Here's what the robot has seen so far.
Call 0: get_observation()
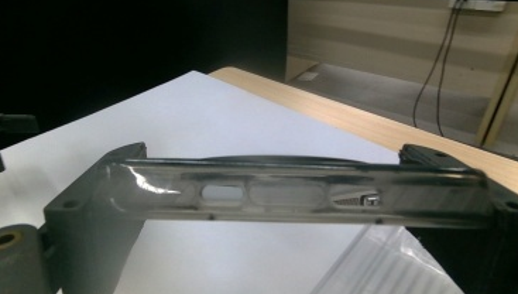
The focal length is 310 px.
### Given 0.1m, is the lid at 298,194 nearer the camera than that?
yes

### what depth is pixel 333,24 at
1.58m or so.

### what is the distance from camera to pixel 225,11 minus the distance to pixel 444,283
0.87m farther.

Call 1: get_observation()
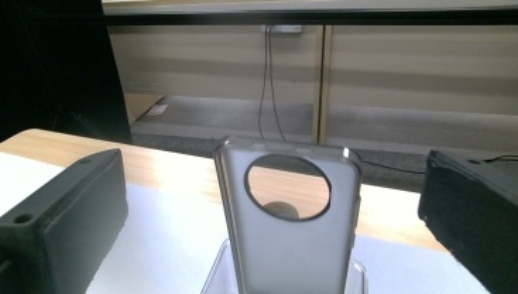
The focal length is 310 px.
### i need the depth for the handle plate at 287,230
0.20m from the camera.

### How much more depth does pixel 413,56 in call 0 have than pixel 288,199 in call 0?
Pixel 413,56 in call 0 sits 1.33m further back.

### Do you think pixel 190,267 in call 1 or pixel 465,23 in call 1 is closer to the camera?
Pixel 190,267 in call 1 is nearer.

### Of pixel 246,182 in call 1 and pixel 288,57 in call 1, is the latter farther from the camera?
yes

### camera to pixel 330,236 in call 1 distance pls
It's 0.19m away.

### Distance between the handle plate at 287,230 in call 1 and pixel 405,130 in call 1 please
Straight line: 1.71m.

